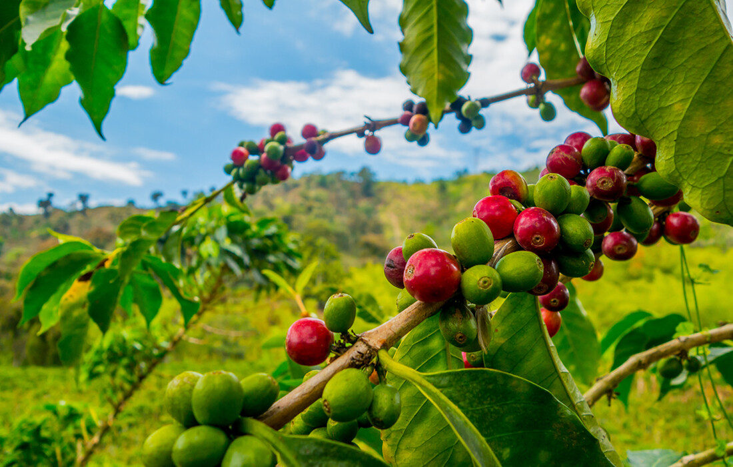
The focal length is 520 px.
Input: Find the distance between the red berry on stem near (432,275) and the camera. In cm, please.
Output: 14.4
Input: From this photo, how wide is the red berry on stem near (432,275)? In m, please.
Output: 0.015
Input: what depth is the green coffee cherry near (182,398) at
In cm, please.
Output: 13.0
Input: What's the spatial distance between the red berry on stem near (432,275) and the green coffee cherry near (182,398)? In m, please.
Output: 0.072
